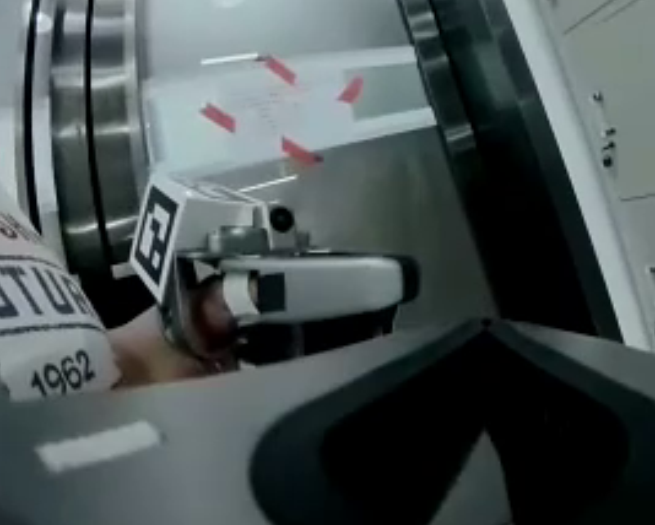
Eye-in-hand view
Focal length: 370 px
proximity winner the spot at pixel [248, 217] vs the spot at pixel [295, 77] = the spot at pixel [248, 217]
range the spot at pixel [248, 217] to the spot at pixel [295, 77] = 71.7 centimetres
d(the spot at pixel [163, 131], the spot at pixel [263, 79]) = 24.5 centimetres
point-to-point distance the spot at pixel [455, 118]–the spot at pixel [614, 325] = 66.1 centimetres
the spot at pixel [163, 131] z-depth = 80.7 centimetres
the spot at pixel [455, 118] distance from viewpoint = 87.7 centimetres
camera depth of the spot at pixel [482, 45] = 72.2 centimetres
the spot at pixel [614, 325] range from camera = 70.6 centimetres
